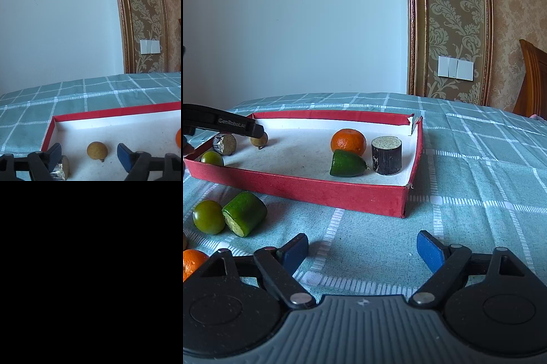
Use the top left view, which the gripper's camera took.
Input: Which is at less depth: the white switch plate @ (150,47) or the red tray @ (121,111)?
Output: The red tray is nearer the lens.
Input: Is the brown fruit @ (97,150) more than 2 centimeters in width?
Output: Yes
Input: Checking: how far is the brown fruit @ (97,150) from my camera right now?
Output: About 19.2 centimeters from the camera.
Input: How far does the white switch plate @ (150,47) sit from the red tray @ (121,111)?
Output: Straight line: 70.7 centimeters.
